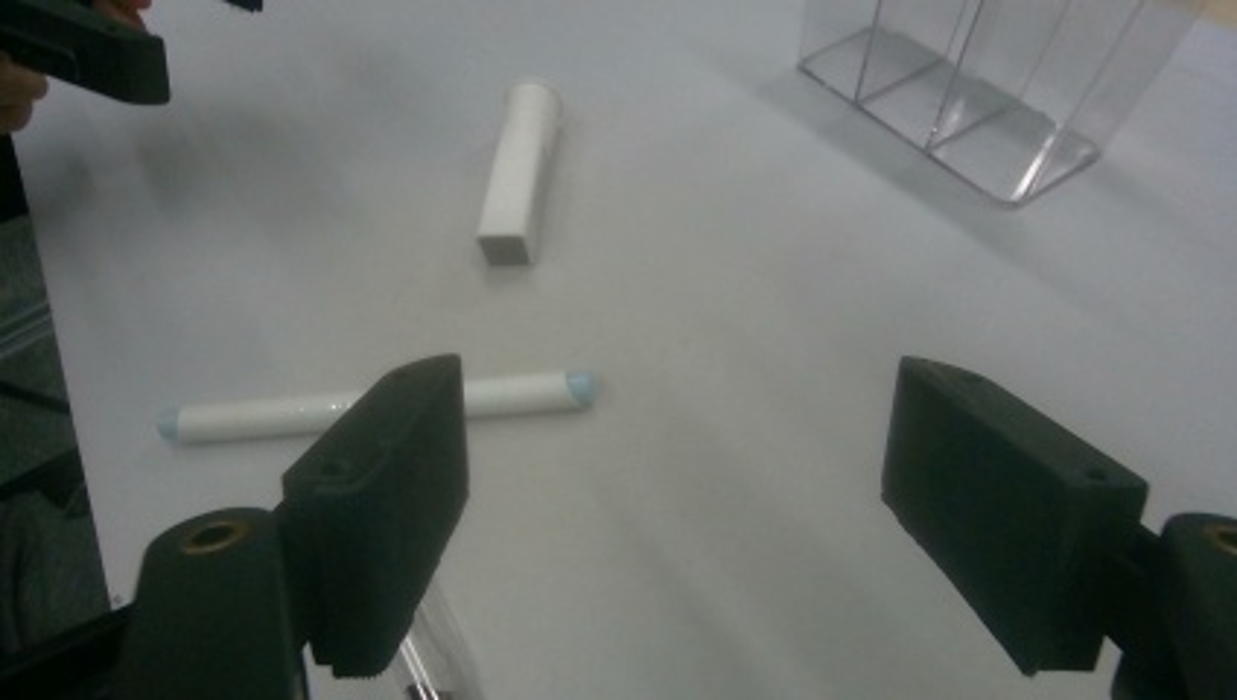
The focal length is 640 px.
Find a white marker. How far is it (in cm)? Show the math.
Location: (535, 106)
Opposite edges: (494, 169), (543, 178)
Span in the image = √((543 - 494)² + (178 - 169)²) = 50 px
True span ≈ 2.0 cm
Distance from the camera = focal length · true span / span in the image = 640 · 2.0 / 50 = 25.6 cm
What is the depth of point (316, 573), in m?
0.07
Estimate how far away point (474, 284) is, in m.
0.25
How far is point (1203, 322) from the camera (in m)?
0.21
